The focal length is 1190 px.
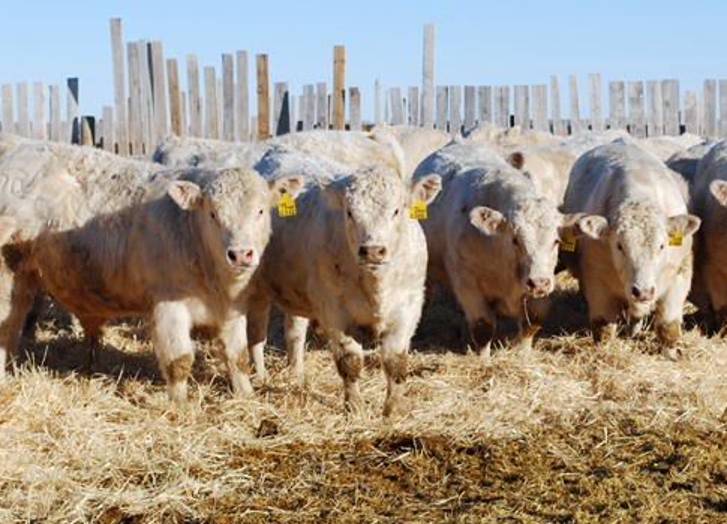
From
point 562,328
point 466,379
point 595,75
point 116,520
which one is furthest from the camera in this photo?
point 595,75

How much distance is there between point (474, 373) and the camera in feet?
28.5

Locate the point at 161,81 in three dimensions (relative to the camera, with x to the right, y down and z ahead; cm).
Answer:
(-293, -262, 1715)

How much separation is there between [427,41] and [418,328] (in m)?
8.58

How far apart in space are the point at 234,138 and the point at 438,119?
3.20 m

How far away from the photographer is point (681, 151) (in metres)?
13.5

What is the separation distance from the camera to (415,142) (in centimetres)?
1596

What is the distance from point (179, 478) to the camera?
6163 millimetres

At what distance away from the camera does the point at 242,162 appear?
10.5 m

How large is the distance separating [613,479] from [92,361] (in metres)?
4.48

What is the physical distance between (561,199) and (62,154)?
539cm

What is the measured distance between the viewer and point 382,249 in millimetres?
7177

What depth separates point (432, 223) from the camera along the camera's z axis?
33.8ft

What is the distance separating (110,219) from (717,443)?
14.1 ft

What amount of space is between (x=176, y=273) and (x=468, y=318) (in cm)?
265

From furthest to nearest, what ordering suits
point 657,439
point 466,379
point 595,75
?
point 595,75 → point 466,379 → point 657,439

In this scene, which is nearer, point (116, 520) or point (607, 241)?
point (116, 520)

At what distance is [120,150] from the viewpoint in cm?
1708

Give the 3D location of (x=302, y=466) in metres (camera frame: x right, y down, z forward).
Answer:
(-0.33, 1.11, 6.47)

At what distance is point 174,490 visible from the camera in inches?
236

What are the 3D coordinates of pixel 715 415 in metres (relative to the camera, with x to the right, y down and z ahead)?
(2.17, 0.95, 7.52)

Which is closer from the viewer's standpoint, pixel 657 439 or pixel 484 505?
pixel 484 505

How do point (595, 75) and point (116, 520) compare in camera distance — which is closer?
point (116, 520)
